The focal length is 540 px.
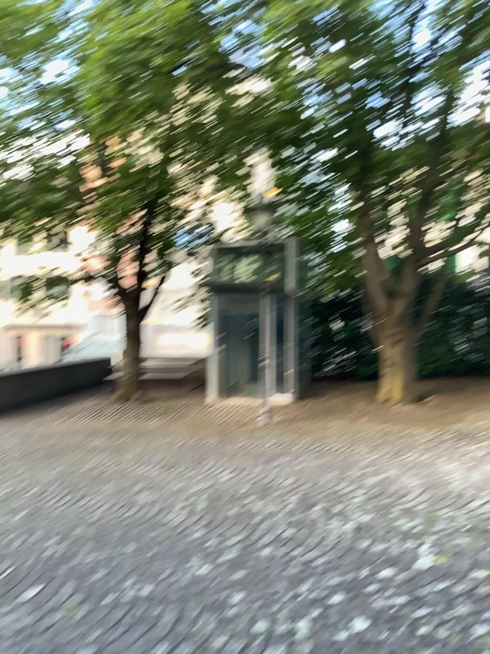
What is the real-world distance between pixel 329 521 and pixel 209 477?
139 cm

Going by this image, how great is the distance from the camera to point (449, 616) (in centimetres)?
249

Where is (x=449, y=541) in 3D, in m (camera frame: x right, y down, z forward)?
(1.26, 1.36, 3.32)

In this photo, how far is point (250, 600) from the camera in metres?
2.78

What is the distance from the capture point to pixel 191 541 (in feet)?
12.0

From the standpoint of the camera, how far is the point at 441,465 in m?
4.65

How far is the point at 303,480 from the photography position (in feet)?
15.2

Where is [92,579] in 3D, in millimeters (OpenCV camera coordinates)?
(-891, 1523, 3174)

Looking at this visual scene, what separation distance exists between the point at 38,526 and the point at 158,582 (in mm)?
1485

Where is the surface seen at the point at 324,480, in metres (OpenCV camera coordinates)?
(0.68, 1.36, 4.58)

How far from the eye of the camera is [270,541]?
3576 mm

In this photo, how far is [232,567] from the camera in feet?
10.6

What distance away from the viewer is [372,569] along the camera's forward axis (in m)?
3.08

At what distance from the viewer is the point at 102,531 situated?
3912 millimetres
